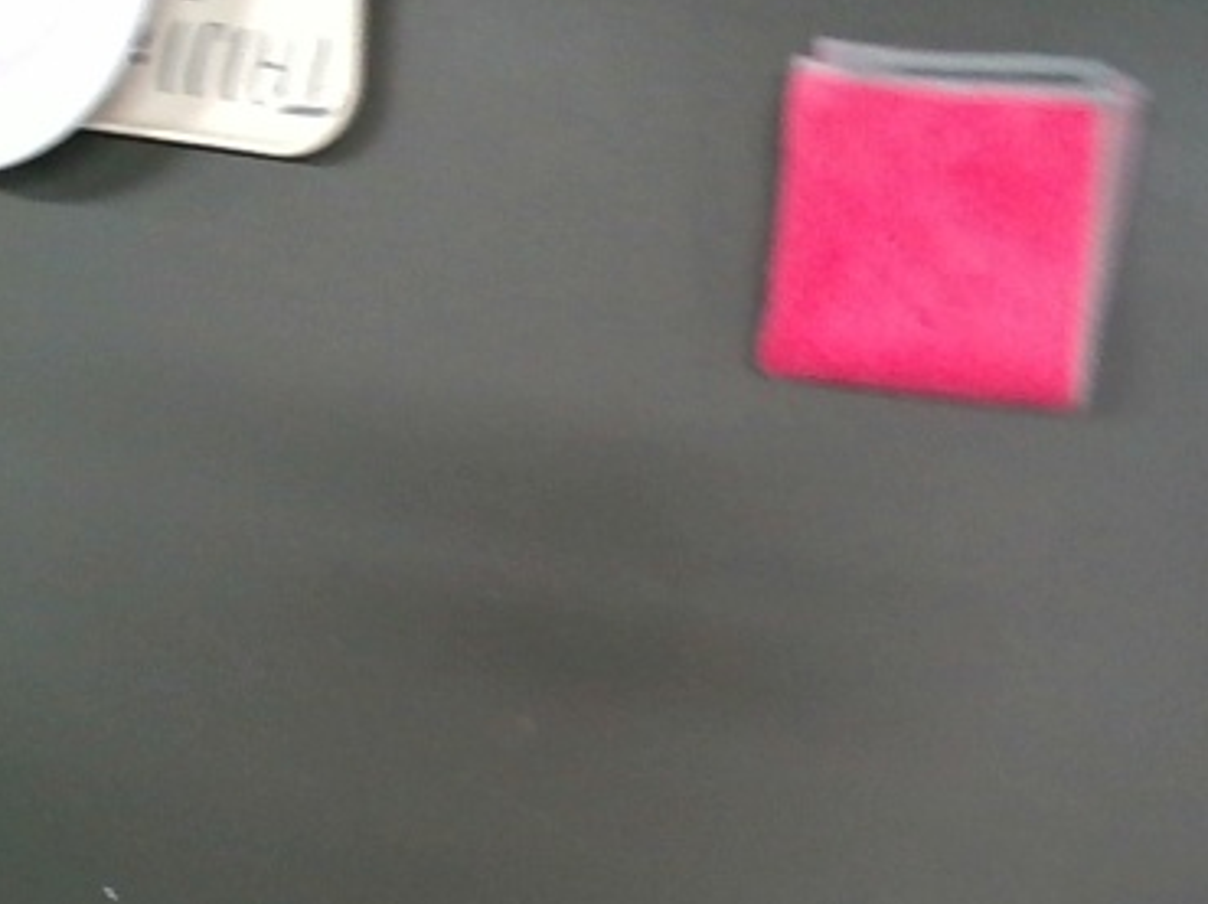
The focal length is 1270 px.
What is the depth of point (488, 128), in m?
0.50
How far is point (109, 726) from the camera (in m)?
0.61
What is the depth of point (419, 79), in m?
0.50
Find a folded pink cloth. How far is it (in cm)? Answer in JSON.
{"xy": [941, 230], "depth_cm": 45.7}
